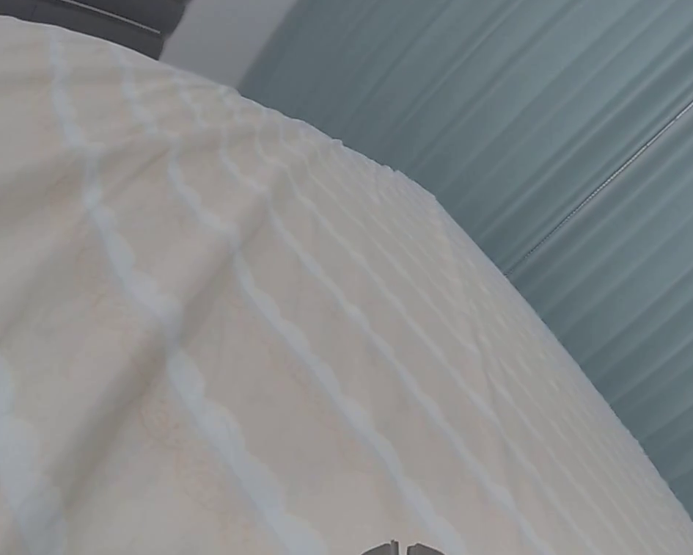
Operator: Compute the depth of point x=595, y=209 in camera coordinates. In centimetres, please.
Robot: approximately 112.6 centimetres
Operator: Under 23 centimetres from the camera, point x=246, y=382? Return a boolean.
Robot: true
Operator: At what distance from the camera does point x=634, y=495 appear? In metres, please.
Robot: approximately 0.440 metres
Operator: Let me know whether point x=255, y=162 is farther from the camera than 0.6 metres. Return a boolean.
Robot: false
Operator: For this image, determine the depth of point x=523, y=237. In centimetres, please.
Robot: approximately 125.9 centimetres
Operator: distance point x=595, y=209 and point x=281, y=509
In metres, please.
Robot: approximately 1.353 metres
